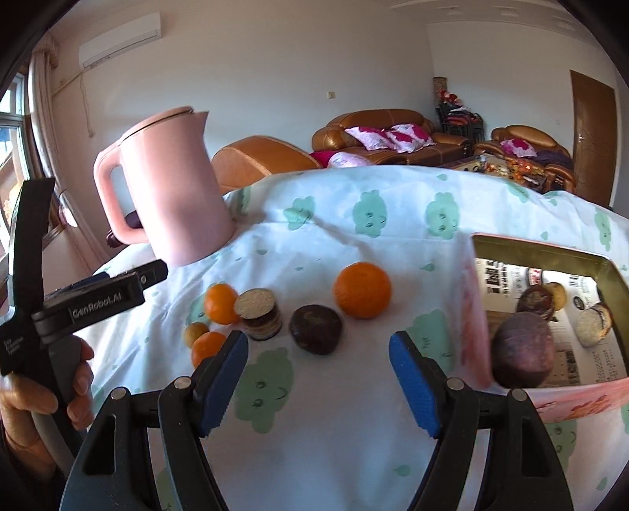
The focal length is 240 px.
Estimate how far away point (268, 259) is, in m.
0.276
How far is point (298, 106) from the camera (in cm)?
213.6
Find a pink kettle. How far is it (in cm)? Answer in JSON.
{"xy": [186, 220], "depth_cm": 28.7}
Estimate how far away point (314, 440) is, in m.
0.117
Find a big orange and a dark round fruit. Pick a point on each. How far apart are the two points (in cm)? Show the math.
Big orange: pixel (361, 288), depth ~ 17.7 cm
Dark round fruit: pixel (315, 325), depth ~ 16.5 cm
Offset across the image ~ 4.2 cm
Depth offset = 17.7 - 16.5 = 1.2 cm
Straight-line distance = sqrt(offset across the image**2 + depth offset**2) = sqrt(4.2**2 + 1.2**2) = 4.4 cm
